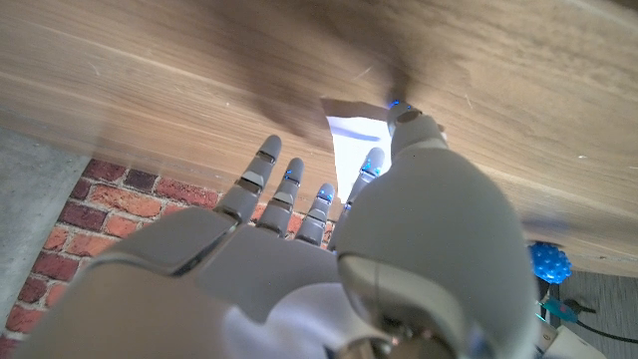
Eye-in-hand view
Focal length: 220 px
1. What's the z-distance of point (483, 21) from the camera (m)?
0.084
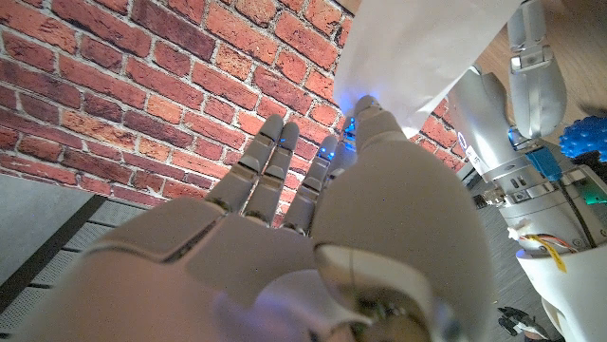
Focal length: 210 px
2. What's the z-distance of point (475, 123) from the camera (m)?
0.223
